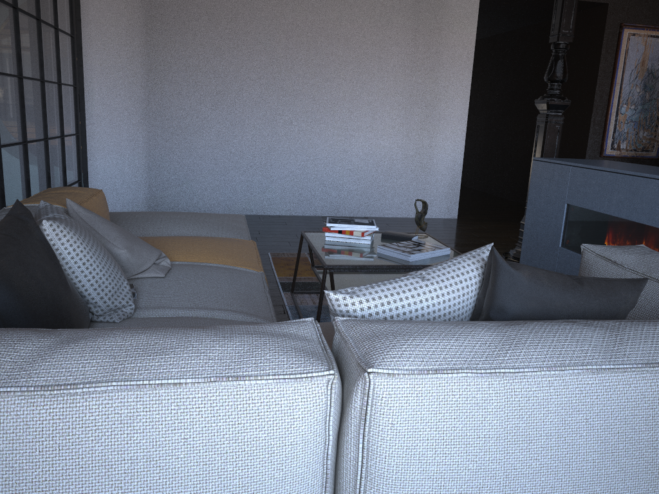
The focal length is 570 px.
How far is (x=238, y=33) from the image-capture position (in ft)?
18.5

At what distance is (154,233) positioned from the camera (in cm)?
321

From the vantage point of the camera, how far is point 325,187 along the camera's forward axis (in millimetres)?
6150

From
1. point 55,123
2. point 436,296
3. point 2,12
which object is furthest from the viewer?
point 55,123

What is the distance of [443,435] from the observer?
986 millimetres

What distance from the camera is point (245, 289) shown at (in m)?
2.22

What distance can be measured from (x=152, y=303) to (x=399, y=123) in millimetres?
4682

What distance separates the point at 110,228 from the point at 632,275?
184 centimetres

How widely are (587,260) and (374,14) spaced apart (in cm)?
452

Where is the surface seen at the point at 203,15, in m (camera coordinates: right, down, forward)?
(-1.22, -2.28, 5.53)

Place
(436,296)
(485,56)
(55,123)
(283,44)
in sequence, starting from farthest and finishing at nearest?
(485,56) > (283,44) > (55,123) > (436,296)

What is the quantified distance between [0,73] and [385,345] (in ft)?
9.48

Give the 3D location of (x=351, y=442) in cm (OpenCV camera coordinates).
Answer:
(4, 34, 101)

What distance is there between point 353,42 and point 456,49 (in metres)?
1.12

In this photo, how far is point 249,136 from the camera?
19.3 feet

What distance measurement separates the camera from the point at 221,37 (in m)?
5.61

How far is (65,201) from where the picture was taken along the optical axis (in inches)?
98.8

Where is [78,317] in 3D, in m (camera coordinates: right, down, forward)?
(-0.69, 0.18, 1.57)

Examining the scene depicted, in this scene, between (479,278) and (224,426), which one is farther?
(479,278)

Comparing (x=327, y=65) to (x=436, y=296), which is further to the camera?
(x=327, y=65)

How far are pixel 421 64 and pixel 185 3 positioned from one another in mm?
2451

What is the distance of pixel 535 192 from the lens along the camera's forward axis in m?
4.18

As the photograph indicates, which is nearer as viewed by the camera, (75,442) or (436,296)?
(75,442)
